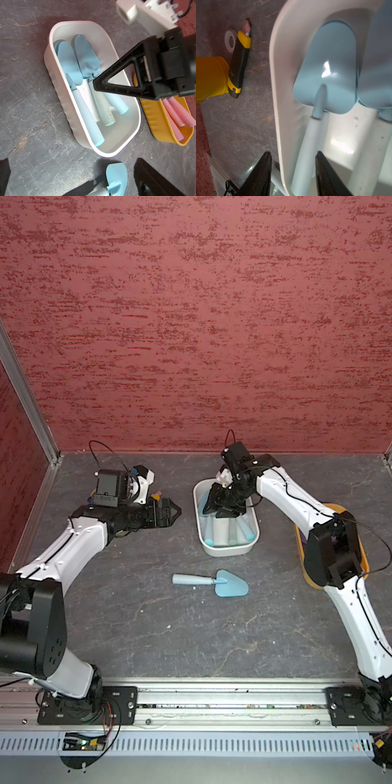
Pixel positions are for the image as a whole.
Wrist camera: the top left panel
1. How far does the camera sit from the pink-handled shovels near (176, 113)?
The depth is 49.9 centimetres.
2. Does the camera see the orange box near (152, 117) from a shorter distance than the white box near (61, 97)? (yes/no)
No.
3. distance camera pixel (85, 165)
Looks like 27.0 centimetres.
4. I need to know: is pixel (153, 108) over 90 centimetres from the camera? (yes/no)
No.
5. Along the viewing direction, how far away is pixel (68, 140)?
Looks like 25.4 centimetres.
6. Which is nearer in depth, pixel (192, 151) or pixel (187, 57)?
Pixel (187, 57) is in front.
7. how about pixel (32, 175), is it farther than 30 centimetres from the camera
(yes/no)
No.
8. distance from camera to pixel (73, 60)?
Pixel (73, 60) sits about 27.4 centimetres away.
